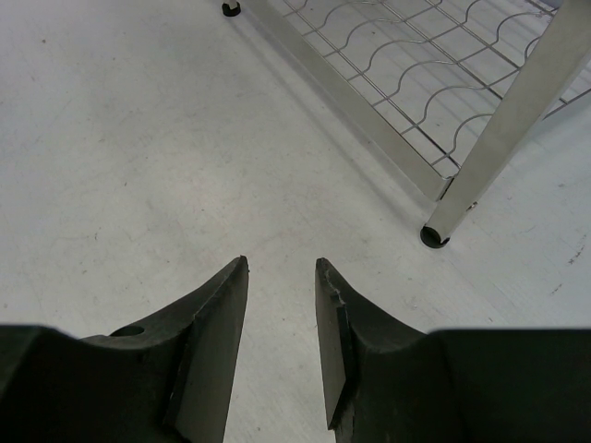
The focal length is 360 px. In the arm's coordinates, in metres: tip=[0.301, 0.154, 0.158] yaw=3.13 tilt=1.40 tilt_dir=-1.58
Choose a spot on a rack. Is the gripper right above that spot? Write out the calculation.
Rack: at (421, 71)
Going straight down, the gripper lands at: (292, 341)
Error right in the image ≈ 0.139 m
Error up in the image ≈ 0.285 m
Image right, in the arm's axes = (cos(yaw), sin(yaw)) = (cos(3.13), sin(3.13)) = (-1.000, 0.012)
Image up, in the arm's axes = (-sin(yaw), cos(yaw)) = (-0.012, -1.000)
Move = error right · image right + error up · image up = 0.139 · (-1.000, 0.012) + 0.285 · (-0.012, -1.000) = (-0.142, -0.283) m
Target = tip + move = (0.301, 0.154) + (-0.142, -0.283) = (0.159, -0.129) m
Length of the move = √((-0.142)² + (-0.283)²) = 0.317 m
Lined up (within 0.02 m)? 0.317 ≥ 0.02, so no
